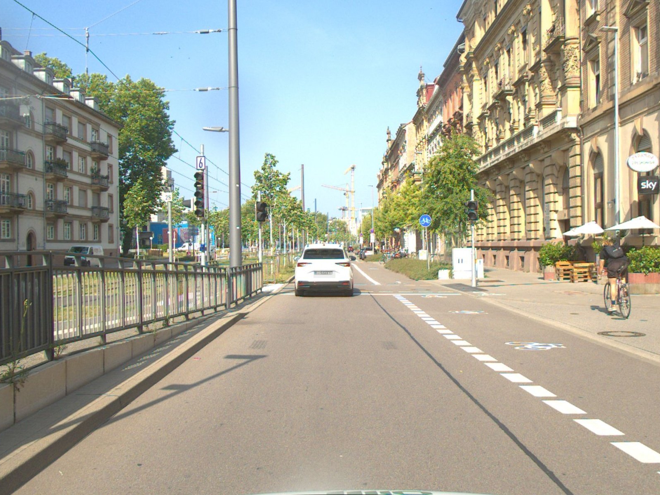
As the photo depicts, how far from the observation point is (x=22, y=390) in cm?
524

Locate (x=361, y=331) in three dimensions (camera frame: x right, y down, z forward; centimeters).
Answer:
(56, 141, 1183)

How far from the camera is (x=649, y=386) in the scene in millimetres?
7286

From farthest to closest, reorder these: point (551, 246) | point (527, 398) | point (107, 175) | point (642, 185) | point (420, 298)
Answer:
point (107, 175) > point (551, 246) > point (642, 185) > point (420, 298) > point (527, 398)

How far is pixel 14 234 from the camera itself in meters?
52.4

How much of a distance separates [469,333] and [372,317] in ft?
8.98

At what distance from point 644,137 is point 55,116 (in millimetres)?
52285

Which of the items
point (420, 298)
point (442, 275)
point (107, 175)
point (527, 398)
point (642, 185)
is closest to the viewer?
point (527, 398)

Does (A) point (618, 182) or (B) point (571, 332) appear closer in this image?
(B) point (571, 332)

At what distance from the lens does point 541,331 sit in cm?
1176

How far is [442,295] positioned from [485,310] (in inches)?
174

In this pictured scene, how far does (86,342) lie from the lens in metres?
7.65

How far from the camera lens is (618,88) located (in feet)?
78.1

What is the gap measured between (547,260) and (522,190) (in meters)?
11.1

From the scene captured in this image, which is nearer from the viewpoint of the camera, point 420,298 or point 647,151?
point 420,298

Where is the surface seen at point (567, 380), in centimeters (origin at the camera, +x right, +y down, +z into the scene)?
(273, 145, 760)

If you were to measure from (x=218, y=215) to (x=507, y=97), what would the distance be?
43.0 metres

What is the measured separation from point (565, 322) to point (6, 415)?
10.5m

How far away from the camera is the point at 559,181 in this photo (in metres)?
31.4

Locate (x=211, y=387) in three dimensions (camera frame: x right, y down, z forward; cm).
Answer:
(-127, 143, 718)

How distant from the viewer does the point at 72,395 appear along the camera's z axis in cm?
625

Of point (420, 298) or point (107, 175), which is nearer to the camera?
point (420, 298)

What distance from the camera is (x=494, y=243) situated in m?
43.7
